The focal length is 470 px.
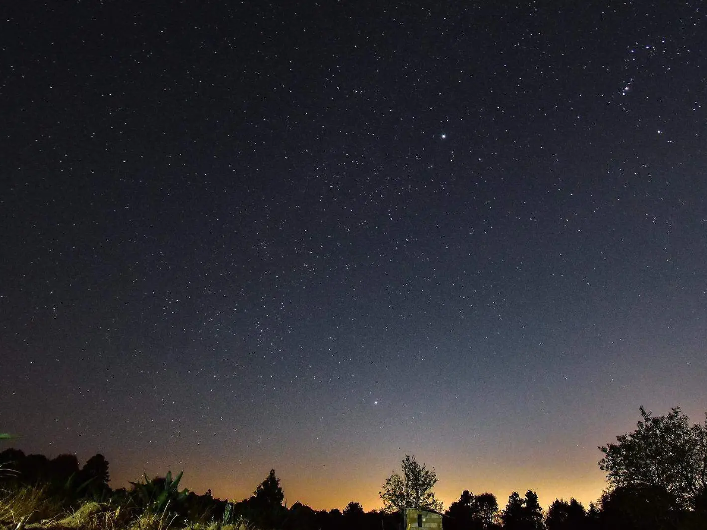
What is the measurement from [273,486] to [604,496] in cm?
3869

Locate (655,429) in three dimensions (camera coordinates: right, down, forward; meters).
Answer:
(20.78, 11.24, 32.05)

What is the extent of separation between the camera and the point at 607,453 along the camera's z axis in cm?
3365

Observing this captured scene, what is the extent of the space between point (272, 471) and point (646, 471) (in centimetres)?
2573

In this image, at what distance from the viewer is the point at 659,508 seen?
2987cm

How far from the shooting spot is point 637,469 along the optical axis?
3178cm

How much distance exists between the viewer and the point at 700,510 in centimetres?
2847

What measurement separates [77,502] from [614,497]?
41.9 metres

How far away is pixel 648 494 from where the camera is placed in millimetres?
30608

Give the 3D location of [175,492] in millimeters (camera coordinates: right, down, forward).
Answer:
(-2936, 3753, 7912)

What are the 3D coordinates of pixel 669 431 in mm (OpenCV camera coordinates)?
(21361, 11214, 31476)

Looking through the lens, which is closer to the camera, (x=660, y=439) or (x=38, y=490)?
(x=38, y=490)

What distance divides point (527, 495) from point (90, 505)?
70.5 metres

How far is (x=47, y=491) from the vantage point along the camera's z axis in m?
6.46

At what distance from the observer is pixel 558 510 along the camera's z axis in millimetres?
57835

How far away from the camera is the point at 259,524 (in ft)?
32.5

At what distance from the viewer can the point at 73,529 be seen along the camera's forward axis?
15.7 feet

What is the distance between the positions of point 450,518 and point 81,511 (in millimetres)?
63550

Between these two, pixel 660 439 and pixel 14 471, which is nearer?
pixel 14 471

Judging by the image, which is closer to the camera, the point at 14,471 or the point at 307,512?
the point at 14,471

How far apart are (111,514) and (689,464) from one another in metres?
36.1
